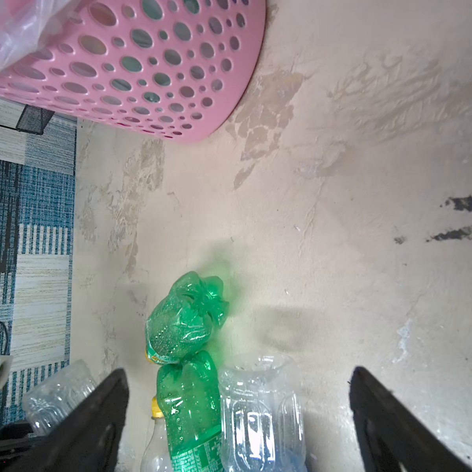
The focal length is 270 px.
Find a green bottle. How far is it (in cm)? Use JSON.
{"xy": [185, 315], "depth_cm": 22.9}
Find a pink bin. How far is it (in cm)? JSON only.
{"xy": [149, 66], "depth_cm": 20.6}
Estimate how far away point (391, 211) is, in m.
0.180
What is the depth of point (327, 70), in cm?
21.9
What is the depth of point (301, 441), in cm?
19.3
